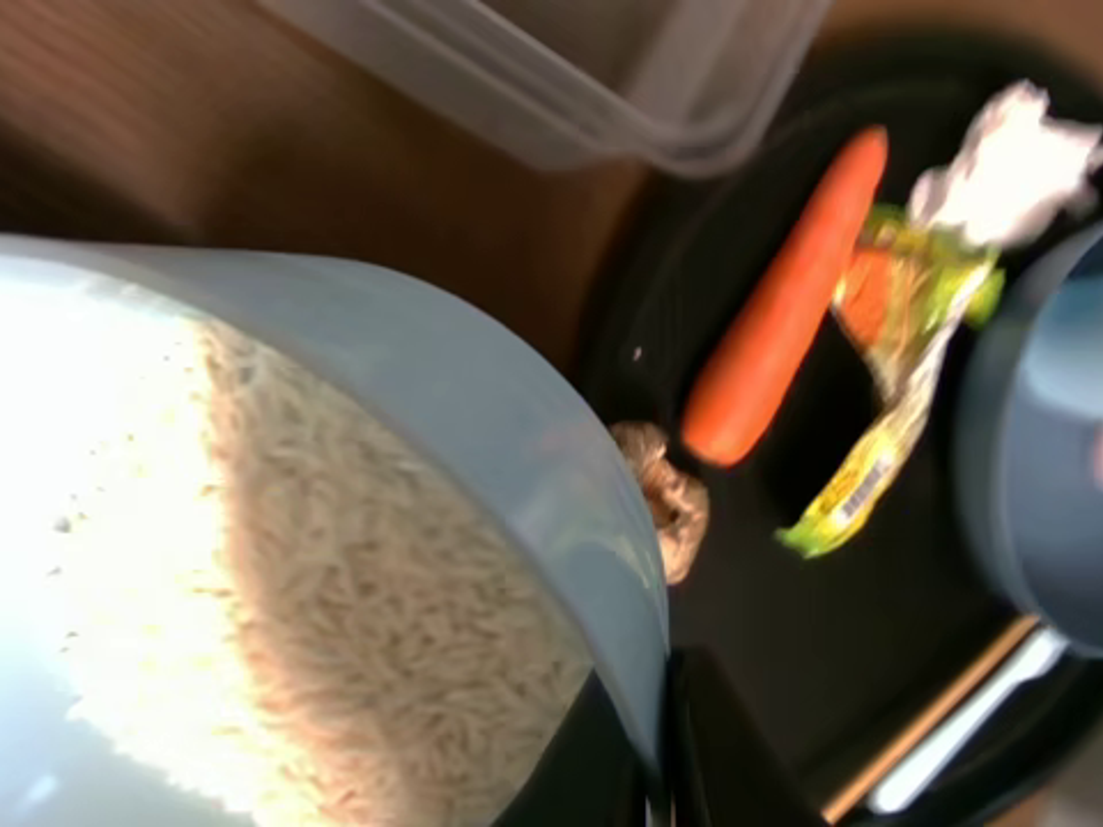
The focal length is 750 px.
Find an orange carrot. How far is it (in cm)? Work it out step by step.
Pixel: (747, 375)
Opposite edges: (762, 279), (825, 312)
Apparent size = sqrt((825 - 762)^2 + (312 - 279)^2) = 71 px
True size ≈ 2.6 cm
Distance = focal length * true size / apparent size = 750 * 2.6 / 71 = 27.5 cm
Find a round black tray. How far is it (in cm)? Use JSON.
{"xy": [844, 632], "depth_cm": 32.9}
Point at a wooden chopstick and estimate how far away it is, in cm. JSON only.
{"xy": [1007, 644], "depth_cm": 36.4}
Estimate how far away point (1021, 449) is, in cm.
35.4
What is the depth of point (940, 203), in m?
0.285
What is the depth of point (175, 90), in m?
0.203
